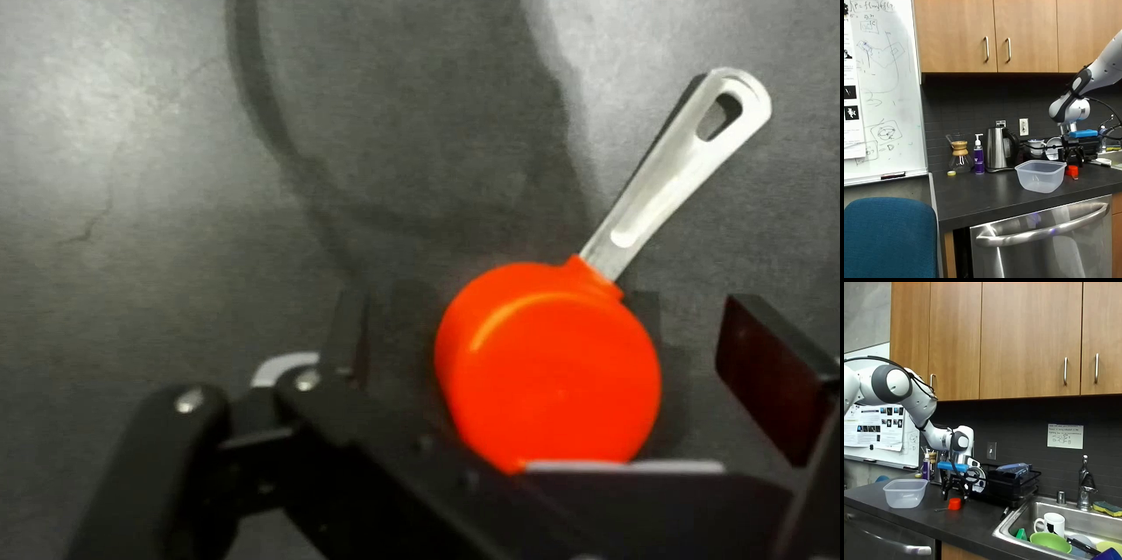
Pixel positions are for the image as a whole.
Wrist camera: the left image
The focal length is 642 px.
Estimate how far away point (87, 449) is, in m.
0.185
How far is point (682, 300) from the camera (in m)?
0.187
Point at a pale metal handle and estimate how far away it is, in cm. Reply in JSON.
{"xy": [669, 170], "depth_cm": 18.1}
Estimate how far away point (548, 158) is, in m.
0.181
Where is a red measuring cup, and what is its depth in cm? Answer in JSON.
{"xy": [550, 367], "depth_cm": 14.9}
